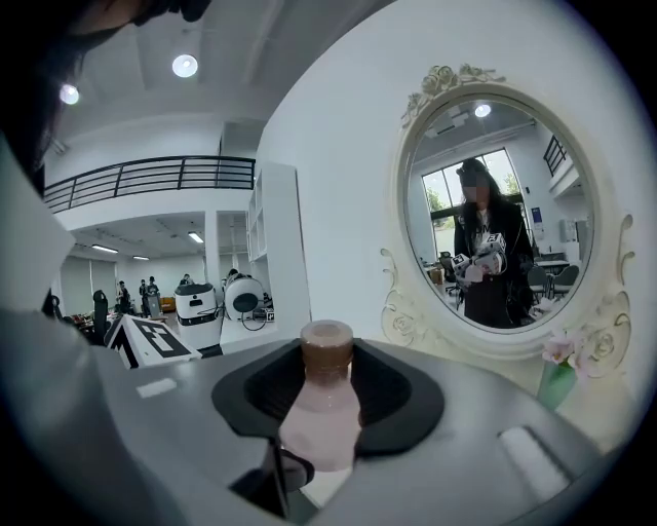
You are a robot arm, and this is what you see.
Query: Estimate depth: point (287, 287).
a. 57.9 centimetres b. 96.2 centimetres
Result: b
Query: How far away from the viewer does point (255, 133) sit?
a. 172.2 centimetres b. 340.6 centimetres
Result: b
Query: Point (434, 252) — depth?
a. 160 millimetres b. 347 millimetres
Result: b
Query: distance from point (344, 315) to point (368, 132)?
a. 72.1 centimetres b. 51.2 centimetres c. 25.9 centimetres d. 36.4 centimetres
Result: a
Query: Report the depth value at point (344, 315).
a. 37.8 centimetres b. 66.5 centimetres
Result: b
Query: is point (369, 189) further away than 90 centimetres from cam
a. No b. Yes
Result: a
